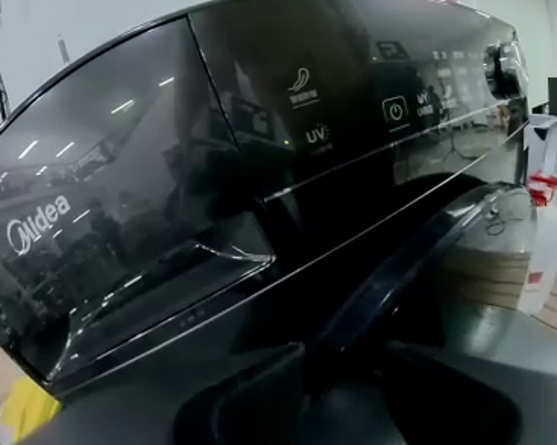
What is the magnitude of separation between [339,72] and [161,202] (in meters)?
0.102

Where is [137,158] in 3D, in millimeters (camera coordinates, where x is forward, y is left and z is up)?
(93, 59, 26)

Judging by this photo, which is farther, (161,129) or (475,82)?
(475,82)

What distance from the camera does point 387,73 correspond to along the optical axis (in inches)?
4.15

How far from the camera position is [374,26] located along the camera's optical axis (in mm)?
97

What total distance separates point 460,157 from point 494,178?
0.274 ft

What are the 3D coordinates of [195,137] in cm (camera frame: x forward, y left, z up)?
(9.6, 3.6, 3.5)

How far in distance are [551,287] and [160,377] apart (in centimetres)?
115.7

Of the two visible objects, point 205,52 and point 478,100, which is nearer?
point 205,52

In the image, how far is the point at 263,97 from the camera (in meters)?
0.097

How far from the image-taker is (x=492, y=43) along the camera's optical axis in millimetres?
122

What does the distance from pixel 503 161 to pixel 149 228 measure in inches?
12.22

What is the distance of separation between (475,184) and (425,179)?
79 mm

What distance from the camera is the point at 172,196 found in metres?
0.100

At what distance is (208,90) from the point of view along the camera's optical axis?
0.092 metres

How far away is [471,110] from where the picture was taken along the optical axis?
0.426 feet

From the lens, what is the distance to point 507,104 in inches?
5.80

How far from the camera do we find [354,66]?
0.101 metres

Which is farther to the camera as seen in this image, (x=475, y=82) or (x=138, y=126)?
(x=475, y=82)

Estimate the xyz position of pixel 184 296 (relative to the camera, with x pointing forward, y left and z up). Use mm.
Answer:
(115, 49, -37)

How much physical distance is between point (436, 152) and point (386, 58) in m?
0.072
